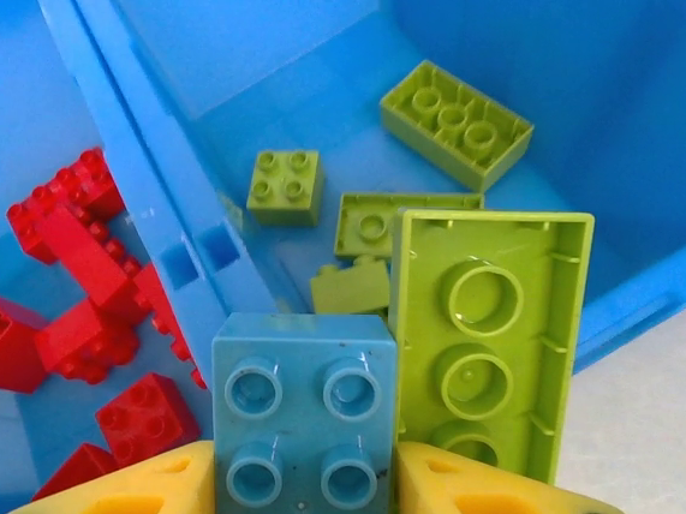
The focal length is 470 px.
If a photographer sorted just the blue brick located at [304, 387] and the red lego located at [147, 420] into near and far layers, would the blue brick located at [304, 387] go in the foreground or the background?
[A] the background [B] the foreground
[B]

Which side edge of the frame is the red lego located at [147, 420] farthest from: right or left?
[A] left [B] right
[B]

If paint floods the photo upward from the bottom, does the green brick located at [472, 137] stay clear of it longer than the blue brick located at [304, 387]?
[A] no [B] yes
[B]

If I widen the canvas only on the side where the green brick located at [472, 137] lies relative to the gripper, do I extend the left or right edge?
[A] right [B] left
[A]

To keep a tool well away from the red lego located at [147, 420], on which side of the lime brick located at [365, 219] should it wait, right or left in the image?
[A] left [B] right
[B]

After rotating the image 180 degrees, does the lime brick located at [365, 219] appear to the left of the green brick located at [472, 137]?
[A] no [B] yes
[A]

